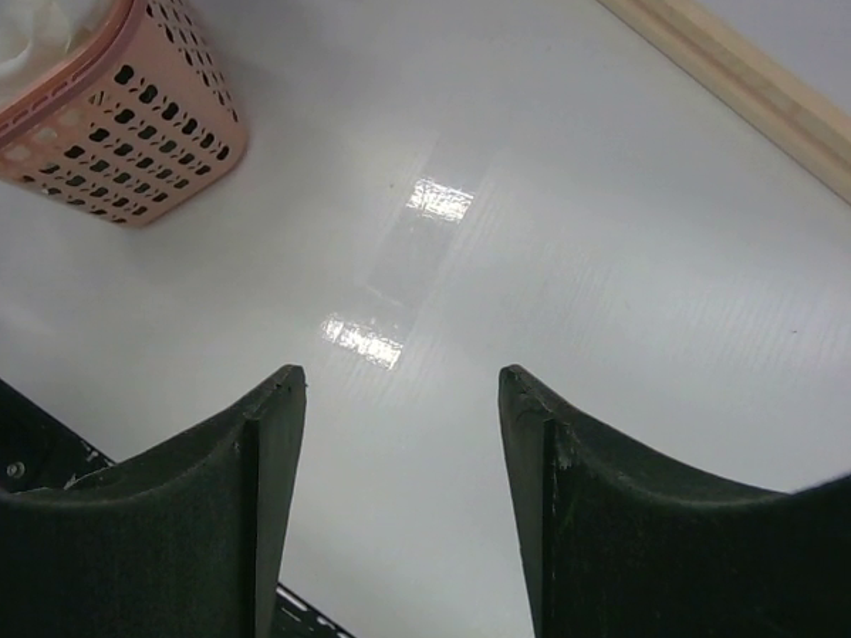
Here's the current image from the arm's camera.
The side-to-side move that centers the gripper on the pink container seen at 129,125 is 19.2cm to the left.
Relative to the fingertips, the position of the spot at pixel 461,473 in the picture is lower.
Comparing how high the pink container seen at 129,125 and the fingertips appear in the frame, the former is higher.
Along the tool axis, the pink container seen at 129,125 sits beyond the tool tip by 26.5cm.
